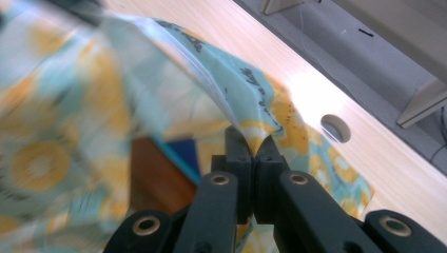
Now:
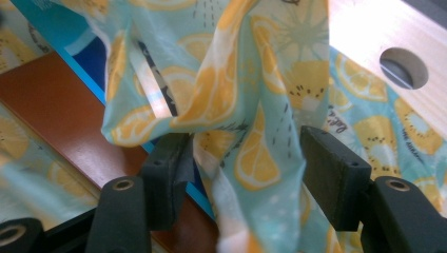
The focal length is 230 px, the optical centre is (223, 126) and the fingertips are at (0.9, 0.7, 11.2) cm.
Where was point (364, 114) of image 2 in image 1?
[309, 152]
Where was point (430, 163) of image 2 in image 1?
[350, 188]
